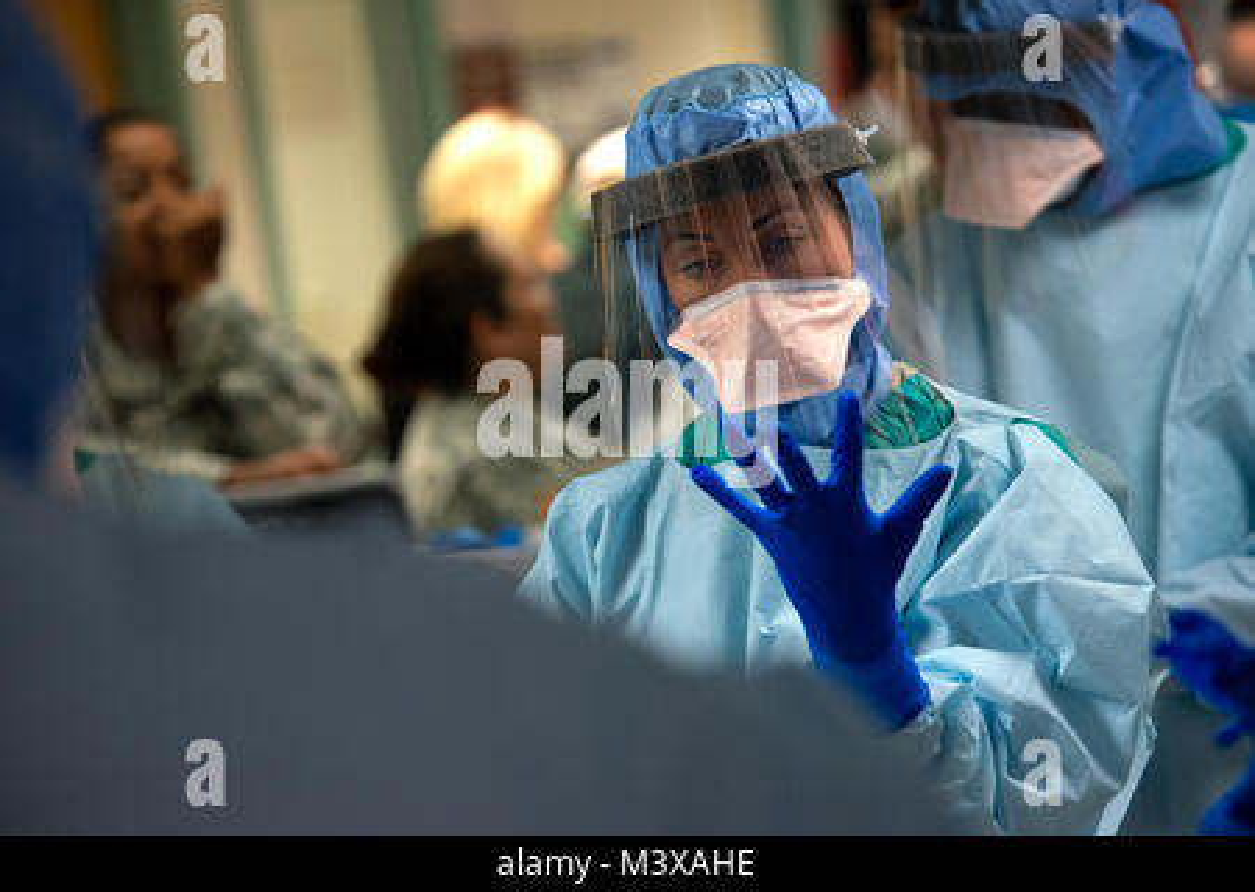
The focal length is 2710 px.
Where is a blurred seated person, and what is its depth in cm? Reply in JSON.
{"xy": [193, 335], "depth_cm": 417.3}
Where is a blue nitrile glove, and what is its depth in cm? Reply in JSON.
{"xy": [840, 561], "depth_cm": 208.2}
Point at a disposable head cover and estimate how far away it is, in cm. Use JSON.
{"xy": [746, 227], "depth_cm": 224.4}
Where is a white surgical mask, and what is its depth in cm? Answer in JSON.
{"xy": [773, 338], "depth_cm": 224.5}
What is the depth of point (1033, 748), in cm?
222.0
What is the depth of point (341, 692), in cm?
151.0
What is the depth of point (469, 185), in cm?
503.8
